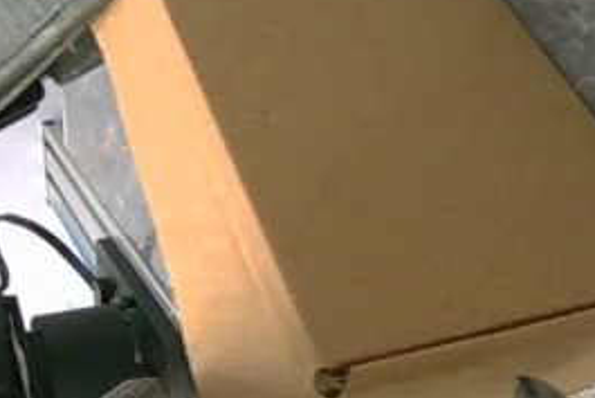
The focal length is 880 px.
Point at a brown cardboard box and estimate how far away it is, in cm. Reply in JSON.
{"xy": [403, 223], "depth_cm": 15.1}
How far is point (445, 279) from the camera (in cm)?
14.6
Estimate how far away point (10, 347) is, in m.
0.470
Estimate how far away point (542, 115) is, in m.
0.181
